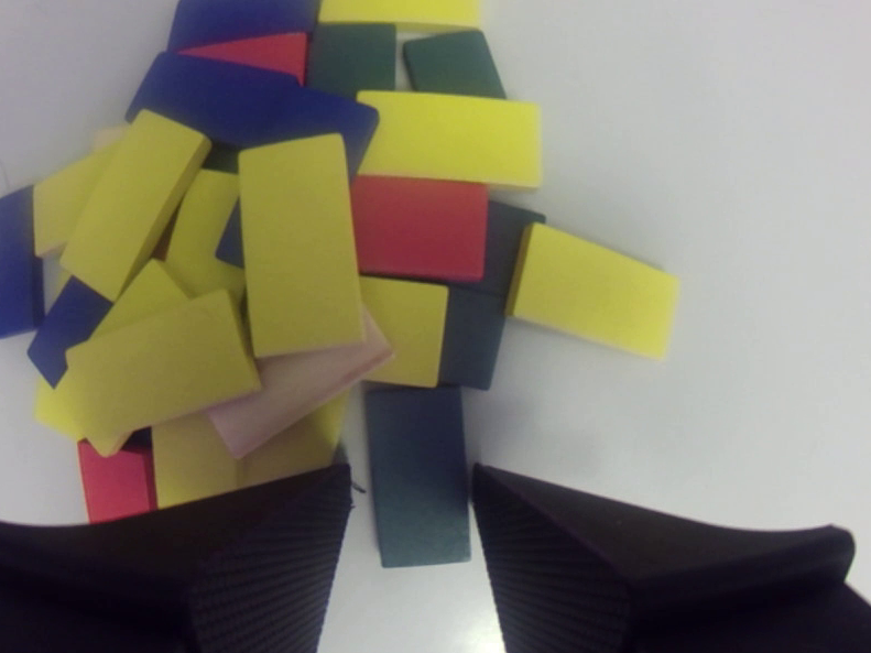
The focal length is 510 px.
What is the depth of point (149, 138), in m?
0.096
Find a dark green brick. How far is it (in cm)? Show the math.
Position in the image: (415, 448)
Edge pixels: (369, 478), (468, 470)
Size in pixels = √((468 - 369)² + (478 - 470)²) = 99 px
True size ≈ 2.3 cm
Distance = focal length · true size / size in pixels = 510 · 2.3 / 99 = 11.8 cm
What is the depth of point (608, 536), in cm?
6.9
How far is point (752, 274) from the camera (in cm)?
11.7
